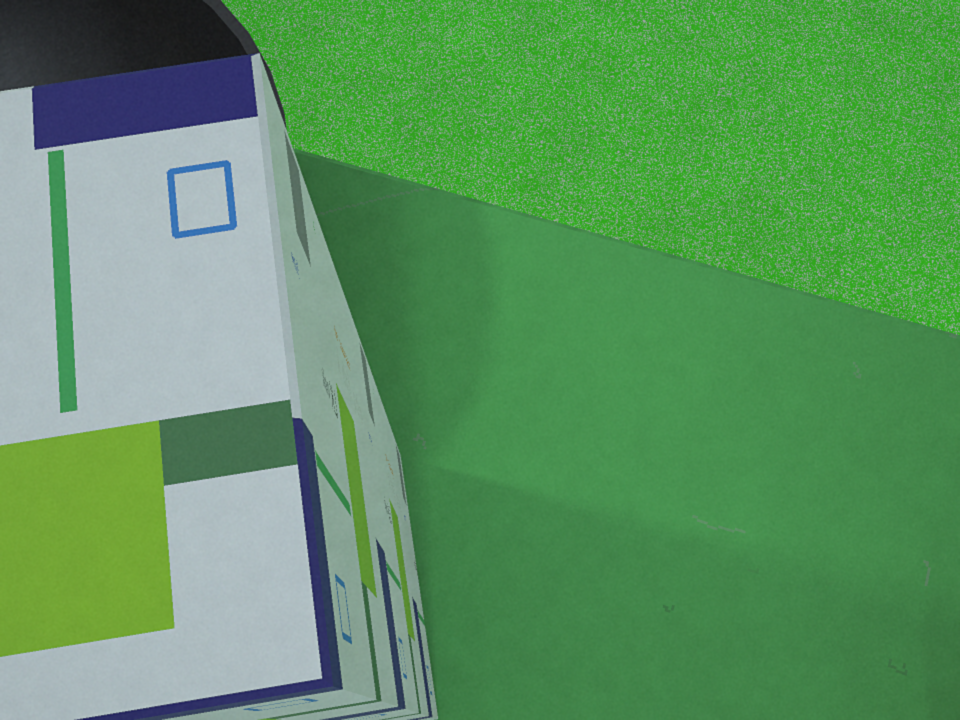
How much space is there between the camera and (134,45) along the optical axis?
31.0 cm

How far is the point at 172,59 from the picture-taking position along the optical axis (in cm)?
30.8

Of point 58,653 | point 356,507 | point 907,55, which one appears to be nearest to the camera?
point 58,653

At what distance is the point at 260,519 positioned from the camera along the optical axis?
0.107 meters

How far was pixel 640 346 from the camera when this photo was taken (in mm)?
309

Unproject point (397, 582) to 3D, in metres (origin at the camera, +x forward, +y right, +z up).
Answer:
(0.210, -0.015, -0.041)

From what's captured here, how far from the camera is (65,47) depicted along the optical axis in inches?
12.37

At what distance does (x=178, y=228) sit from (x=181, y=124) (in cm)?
1.2

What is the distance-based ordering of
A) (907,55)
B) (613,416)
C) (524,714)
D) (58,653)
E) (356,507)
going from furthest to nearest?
(907,55)
(613,416)
(524,714)
(356,507)
(58,653)

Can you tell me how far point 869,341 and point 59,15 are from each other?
0.767 feet

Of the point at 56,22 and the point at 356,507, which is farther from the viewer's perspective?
the point at 56,22

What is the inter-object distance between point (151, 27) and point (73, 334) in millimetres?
215

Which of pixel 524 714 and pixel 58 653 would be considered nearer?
pixel 58 653

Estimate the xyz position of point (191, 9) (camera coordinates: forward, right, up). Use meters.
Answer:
(0.291, -0.073, 0.088)

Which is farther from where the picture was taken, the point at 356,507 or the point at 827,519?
the point at 827,519

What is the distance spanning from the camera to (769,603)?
0.287m

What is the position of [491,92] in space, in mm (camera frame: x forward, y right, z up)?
(1249, 12, 290)

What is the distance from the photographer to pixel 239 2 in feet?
4.231

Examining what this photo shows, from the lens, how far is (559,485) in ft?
0.976

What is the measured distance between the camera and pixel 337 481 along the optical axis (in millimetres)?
134

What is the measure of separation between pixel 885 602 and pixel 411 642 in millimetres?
131

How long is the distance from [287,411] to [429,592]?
7.36 inches
